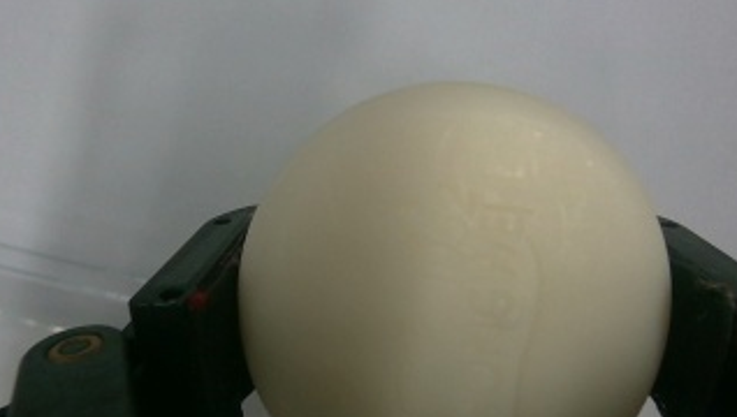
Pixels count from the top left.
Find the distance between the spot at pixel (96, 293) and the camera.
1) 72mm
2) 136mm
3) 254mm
2) 136mm
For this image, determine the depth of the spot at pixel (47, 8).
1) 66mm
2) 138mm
2) 138mm
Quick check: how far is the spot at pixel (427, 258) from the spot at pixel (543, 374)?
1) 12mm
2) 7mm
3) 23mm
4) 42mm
3) 23mm
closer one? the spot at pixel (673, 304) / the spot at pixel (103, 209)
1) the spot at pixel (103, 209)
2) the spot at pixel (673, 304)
2) the spot at pixel (673, 304)
